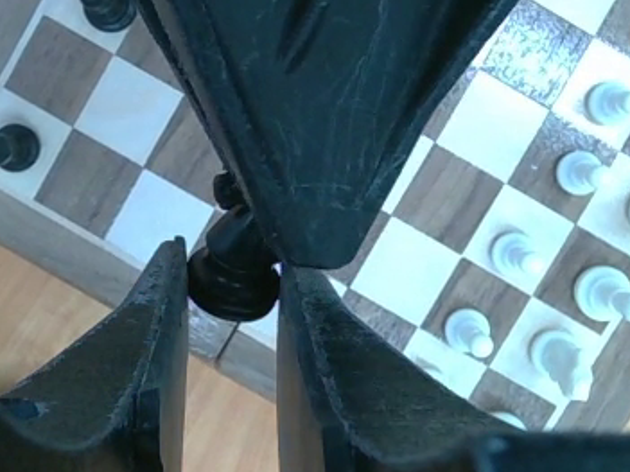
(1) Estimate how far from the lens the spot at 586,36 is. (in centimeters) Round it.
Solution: 28
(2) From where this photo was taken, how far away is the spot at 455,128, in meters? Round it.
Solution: 0.28
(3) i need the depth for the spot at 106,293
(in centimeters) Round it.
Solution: 28
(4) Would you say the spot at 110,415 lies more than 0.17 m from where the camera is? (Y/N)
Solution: N.
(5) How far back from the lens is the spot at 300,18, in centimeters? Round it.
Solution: 9
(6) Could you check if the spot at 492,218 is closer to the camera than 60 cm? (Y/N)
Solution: Y.
